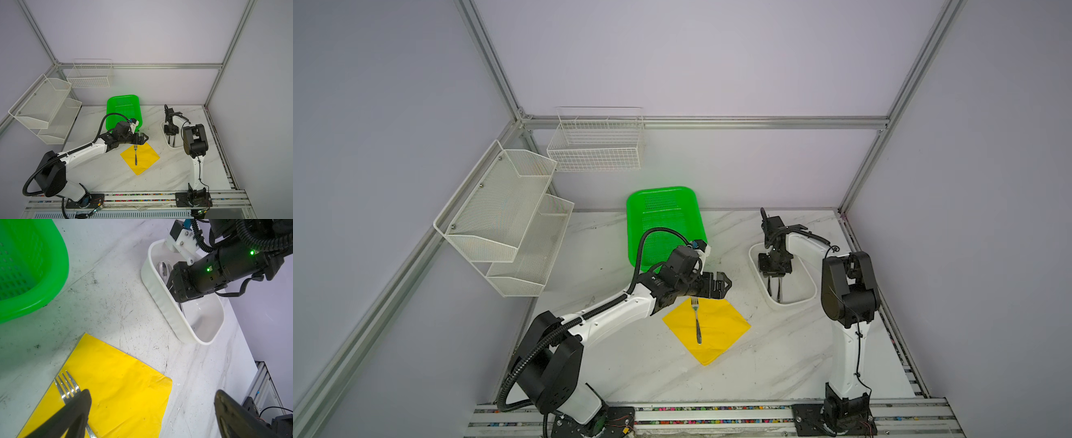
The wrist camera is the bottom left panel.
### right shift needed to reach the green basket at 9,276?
No.

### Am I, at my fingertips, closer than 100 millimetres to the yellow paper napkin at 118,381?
No.

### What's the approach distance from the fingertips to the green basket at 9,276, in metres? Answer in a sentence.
In the gripper's forward direction, the gap from the tips to the green basket at 9,276 measures 0.129 metres.

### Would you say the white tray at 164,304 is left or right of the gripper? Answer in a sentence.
Relative to the gripper, the white tray at 164,304 is on the right.

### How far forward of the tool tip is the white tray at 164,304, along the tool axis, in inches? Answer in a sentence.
Along the tool axis, the white tray at 164,304 sits beyond the tool tip by 8.2 inches.

